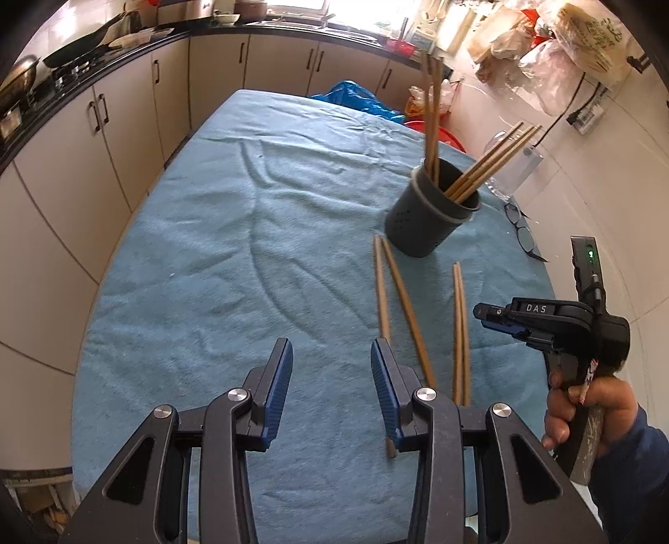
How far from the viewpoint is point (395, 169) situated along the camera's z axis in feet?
1.285

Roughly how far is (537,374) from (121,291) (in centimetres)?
53.3

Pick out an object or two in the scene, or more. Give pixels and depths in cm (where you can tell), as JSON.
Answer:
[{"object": "counter", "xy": [124, 55]}, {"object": "dark grey utensil holder", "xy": [430, 215], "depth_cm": 24.5}, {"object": "wall", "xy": [619, 150]}, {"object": "blue cloth", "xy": [234, 234], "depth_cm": 25.2}]

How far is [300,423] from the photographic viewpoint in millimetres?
184

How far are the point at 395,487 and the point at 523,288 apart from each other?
367 mm

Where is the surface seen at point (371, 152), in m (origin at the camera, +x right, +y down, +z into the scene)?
(0.065, -0.215, 0.399)

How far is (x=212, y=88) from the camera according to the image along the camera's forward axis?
105.7 centimetres

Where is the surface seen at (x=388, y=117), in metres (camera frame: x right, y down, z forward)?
(0.163, -0.473, 0.634)

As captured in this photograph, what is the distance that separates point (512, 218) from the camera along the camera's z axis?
0.443 meters

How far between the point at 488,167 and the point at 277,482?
37.1 centimetres

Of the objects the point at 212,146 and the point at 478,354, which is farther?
the point at 212,146

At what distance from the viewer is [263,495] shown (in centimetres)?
14.2

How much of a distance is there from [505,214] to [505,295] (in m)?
0.232

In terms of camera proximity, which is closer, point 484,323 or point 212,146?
point 484,323

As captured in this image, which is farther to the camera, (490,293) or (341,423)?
(490,293)

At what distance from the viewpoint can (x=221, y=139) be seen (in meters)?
0.323

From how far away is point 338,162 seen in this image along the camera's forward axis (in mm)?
359

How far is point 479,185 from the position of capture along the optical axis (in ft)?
0.804
